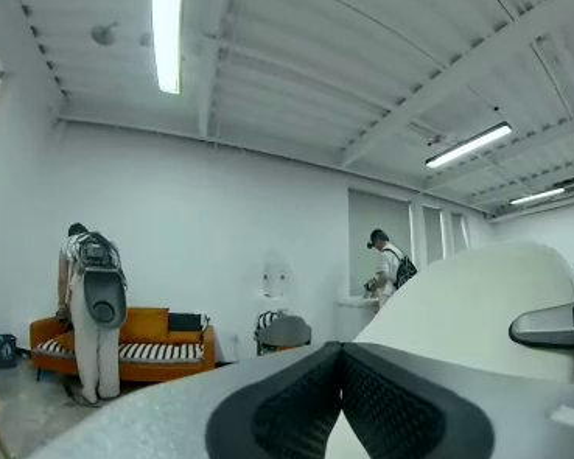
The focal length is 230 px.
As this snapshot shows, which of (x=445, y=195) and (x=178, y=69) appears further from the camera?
(x=445, y=195)

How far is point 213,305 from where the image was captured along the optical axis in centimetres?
271.2

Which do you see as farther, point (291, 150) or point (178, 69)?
point (291, 150)

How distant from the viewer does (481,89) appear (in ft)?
5.47

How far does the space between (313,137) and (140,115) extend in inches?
88.90

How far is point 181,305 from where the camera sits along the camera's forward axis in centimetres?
259.8

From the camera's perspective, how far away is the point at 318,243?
3.27 meters

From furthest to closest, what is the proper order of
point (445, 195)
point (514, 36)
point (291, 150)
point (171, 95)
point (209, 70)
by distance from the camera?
point (445, 195) > point (291, 150) > point (171, 95) > point (209, 70) > point (514, 36)

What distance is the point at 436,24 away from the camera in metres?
1.22

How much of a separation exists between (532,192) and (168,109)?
260.58 inches

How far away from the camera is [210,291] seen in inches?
107.57

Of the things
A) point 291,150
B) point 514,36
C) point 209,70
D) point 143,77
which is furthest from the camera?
point 291,150

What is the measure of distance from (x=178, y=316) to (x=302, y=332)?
4.762ft

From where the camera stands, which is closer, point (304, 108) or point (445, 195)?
point (304, 108)

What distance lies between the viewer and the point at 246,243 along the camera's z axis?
2967mm

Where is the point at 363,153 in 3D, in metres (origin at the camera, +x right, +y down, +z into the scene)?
(0.993, -1.033, 2.936)

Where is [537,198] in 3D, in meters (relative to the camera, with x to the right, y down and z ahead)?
(5.148, -0.671, 3.177)

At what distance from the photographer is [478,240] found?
4556mm

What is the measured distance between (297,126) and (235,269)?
1.95 meters

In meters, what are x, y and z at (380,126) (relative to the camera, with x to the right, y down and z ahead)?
(1.078, -1.247, 2.520)

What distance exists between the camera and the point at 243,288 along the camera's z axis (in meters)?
2.85

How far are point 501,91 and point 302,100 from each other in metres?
2.18

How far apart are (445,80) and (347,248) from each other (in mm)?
2508
